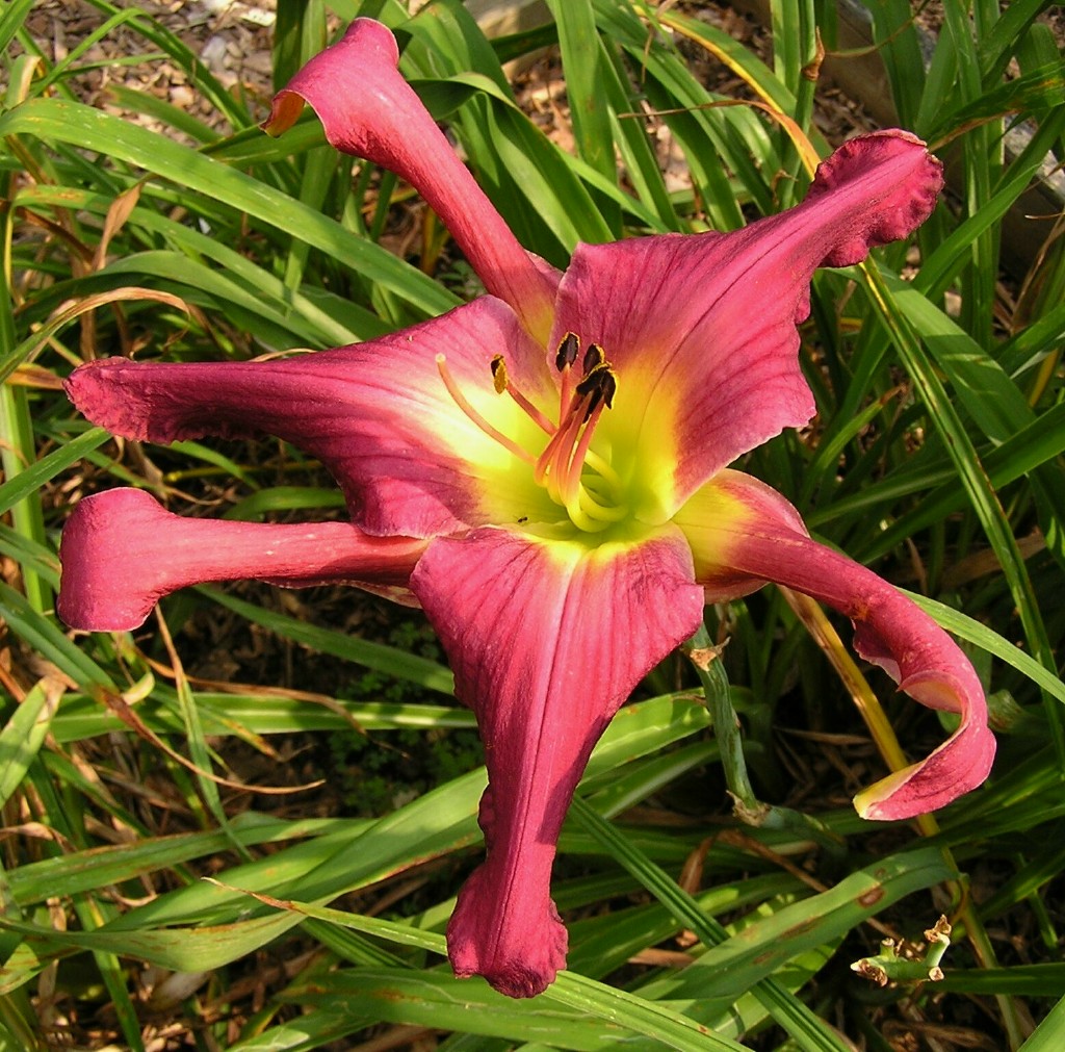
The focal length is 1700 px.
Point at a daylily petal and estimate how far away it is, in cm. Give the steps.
Pixel: (360, 415)
Edge pixels: (67, 386), (543, 437)
Apparent size = sqrt((543 - 67)^2 + (437 - 386)^2) = 479 px
Real size ≈ 9.0 cm
Distance = focal length * real size / apparent size = 1700 * 9.0 / 479 = 31.9 cm
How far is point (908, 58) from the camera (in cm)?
44.5
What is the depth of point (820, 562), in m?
0.288
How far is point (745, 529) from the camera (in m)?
0.303
